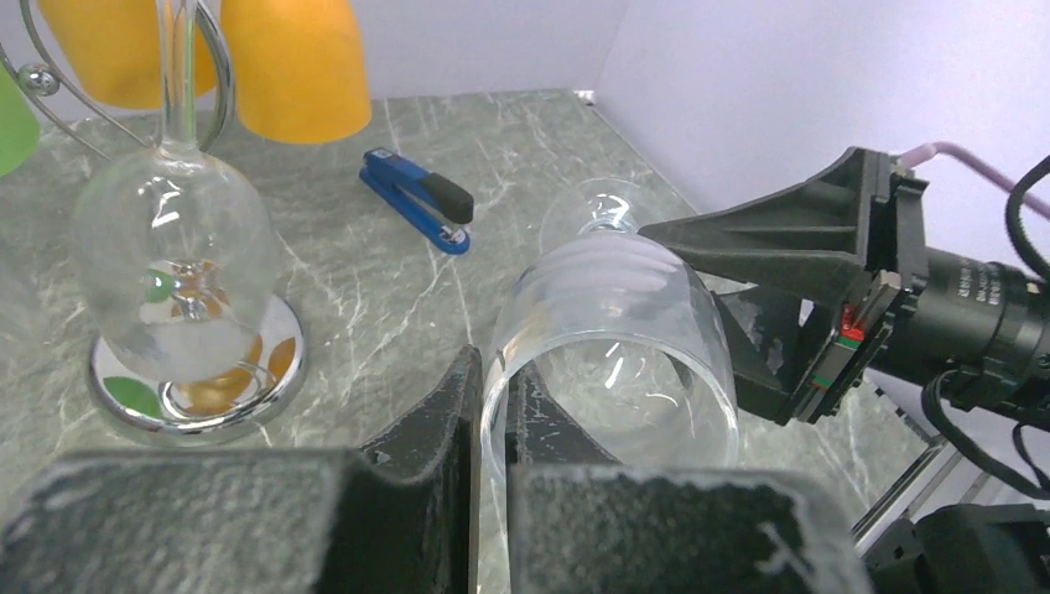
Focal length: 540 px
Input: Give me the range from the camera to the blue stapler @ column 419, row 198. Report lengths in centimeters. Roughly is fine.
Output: It's about 55 centimeters away.
